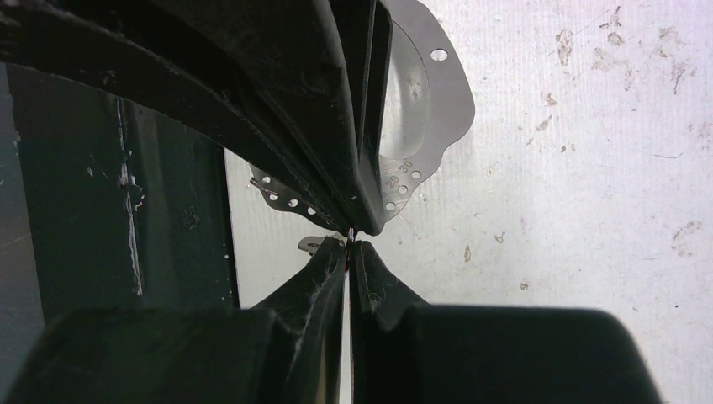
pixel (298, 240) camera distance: 246 millimeters
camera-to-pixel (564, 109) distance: 236 millimeters
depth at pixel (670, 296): 245 millimeters
